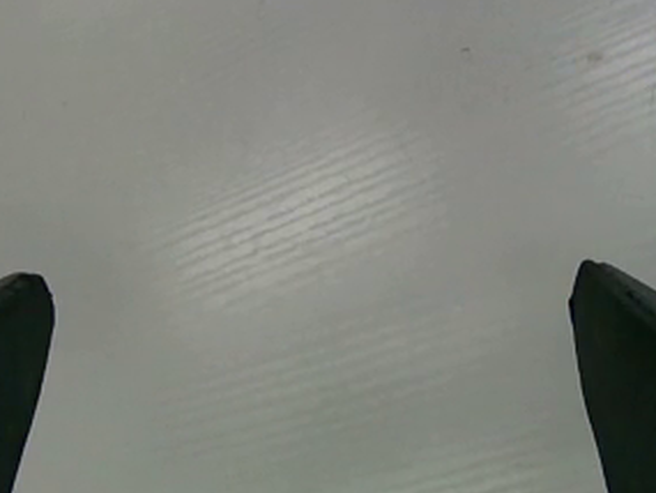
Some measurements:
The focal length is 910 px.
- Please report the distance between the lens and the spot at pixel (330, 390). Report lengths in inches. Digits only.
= 13.6
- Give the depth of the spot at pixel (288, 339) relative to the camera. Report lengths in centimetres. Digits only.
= 34.9
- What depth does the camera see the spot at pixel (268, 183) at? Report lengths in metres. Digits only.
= 0.348
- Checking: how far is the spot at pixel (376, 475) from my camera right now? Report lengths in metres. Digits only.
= 0.341
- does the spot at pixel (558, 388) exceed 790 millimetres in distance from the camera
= no
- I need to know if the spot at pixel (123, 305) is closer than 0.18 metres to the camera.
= no
